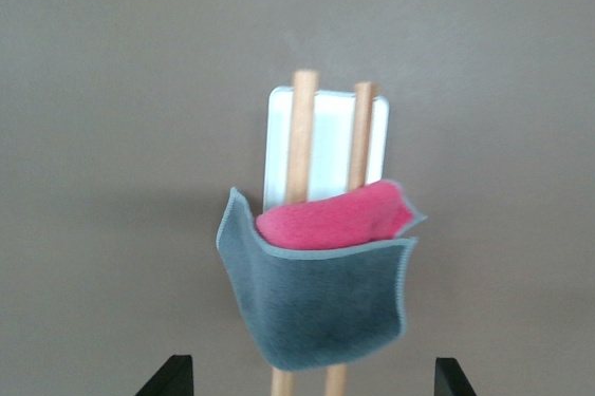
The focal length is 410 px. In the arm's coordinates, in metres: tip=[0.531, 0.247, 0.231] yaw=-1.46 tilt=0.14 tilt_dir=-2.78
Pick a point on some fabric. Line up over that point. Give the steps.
Fabric: pixel (318, 308)
Going straight down, the gripper lands at: (319, 273)
Offset right in the picture ≈ -0.002 m
Offset up in the picture ≈ -0.025 m
Picture right, in the arm's axes = (cos(yaw), sin(yaw)) = (cos(-1.46), sin(-1.46)) = (0.111, -0.994)
Picture up, in the arm's axes = (-sin(yaw), cos(yaw)) = (0.994, 0.111)
Move = offset right × picture right + offset up × picture up = -0.002 × (0.111, -0.994) + (-0.025) × (0.994, 0.111) = (-0.025, -0.001) m
New position = tip + move = (0.531, 0.247) + (-0.025, -0.001) = (0.506, 0.246) m
Length of the move = √((-0.025)² + (-0.001)²) = 0.025 m
Lined up to begin with (within 0.02 m)? 0.025 ≥ 0.02, so no
